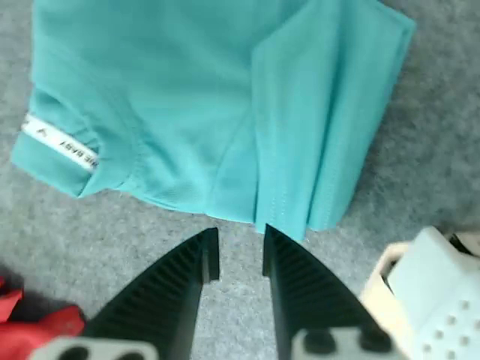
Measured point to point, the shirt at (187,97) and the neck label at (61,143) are 2.8 inches apart.
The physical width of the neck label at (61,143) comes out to 0.4 inches.
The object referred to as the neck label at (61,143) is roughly 1.7 inches long.
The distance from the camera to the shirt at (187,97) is 7.4 inches.
